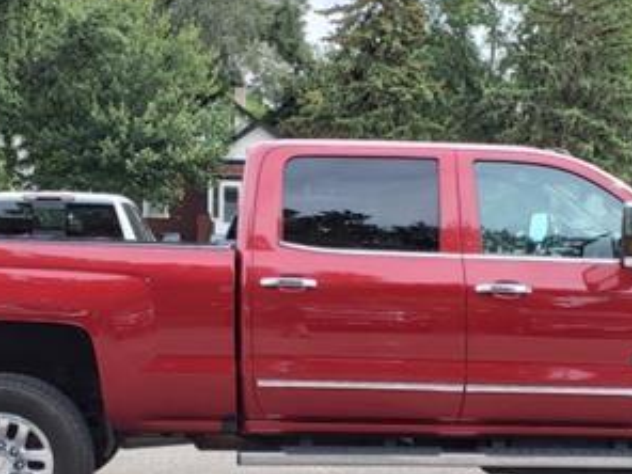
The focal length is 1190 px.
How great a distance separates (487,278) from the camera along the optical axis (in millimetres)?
5972

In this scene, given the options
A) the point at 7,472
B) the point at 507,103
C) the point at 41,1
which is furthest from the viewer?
the point at 507,103

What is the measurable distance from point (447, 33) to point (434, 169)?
3812 centimetres

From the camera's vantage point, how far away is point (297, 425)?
613 cm

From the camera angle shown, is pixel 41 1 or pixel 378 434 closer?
pixel 378 434

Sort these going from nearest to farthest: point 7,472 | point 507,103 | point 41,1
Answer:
point 7,472 < point 41,1 < point 507,103

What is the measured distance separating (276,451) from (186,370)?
2.06ft

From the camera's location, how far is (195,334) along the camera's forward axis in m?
5.93

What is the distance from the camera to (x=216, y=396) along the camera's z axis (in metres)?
6.00

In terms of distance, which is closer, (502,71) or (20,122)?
(20,122)

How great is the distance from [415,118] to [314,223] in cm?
3326

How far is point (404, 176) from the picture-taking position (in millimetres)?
6242

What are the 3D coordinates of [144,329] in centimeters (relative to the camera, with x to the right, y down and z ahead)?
(-85, 46, 591)

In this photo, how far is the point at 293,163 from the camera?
6.27 m

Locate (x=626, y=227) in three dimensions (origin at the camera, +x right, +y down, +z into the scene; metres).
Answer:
(1.53, -0.05, 5.84)

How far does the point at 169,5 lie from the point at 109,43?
25.0 m

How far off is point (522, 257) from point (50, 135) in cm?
1928

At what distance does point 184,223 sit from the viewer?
39.7 metres

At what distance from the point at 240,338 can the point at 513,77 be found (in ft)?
121

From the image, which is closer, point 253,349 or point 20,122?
point 253,349

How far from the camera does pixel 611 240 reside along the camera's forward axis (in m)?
6.15

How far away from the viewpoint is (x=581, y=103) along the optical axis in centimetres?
3996

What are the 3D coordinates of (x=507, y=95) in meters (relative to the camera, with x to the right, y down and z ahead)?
(6.41, -4.73, 40.30)
